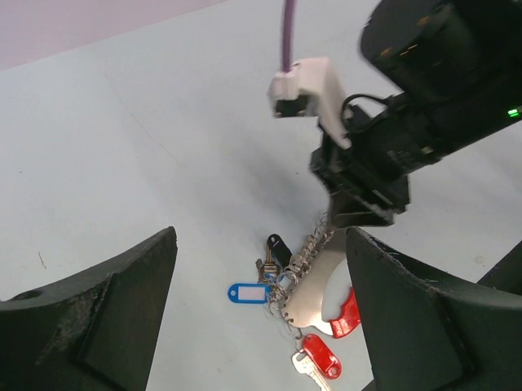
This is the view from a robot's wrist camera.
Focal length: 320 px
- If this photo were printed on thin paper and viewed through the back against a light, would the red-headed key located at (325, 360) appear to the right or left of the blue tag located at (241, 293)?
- left
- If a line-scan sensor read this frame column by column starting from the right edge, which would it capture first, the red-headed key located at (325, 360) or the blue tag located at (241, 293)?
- the red-headed key
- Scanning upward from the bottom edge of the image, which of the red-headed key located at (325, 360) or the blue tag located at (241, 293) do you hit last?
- the blue tag
